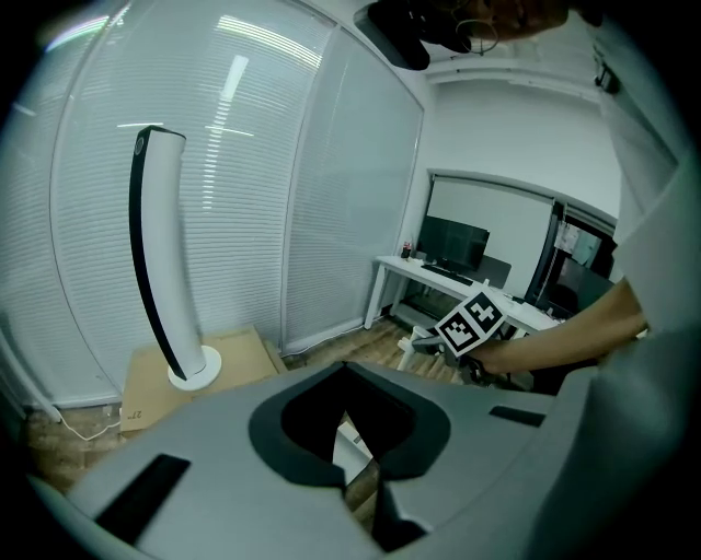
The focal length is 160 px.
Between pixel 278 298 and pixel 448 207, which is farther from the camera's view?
pixel 448 207

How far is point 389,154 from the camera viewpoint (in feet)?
3.635

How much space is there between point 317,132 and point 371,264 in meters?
1.082

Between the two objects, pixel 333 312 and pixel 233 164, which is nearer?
pixel 233 164

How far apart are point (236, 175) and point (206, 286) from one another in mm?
530

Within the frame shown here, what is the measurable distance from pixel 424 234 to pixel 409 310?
1.040 metres

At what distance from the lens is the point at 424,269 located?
4.404 ft

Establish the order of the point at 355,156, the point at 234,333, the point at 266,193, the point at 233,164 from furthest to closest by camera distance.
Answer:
the point at 355,156 > the point at 234,333 > the point at 266,193 > the point at 233,164

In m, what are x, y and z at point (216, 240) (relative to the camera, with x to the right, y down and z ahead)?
(-0.598, -0.189, 0.620)

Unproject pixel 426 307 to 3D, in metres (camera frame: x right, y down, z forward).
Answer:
(1.137, 0.385, 2.269)

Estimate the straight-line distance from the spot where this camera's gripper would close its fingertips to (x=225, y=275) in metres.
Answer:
0.858

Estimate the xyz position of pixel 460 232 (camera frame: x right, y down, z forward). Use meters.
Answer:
(0.977, -0.432, 1.256)

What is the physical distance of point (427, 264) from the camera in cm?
155.0

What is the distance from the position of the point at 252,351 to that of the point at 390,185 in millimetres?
1508

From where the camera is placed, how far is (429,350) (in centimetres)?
30.1

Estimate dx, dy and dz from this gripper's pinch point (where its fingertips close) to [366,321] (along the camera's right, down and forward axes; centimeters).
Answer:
(17.3, 35.1, 154.9)

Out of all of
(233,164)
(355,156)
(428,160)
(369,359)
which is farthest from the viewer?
(428,160)

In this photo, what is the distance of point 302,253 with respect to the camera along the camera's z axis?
3.204 ft

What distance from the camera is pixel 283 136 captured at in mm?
616

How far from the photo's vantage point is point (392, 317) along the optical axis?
1.987 meters

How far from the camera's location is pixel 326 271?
45.82 inches

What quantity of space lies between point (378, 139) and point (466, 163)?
3.238ft

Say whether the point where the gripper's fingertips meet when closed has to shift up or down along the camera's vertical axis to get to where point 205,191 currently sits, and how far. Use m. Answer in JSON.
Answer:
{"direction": "up", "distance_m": 0.430}

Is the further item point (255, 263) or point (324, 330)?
point (324, 330)

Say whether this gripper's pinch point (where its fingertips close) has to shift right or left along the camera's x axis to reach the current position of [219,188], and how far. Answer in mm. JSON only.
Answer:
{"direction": "left", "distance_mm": 560}

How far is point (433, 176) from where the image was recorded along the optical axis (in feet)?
5.274

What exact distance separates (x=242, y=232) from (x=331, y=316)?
37.17 inches
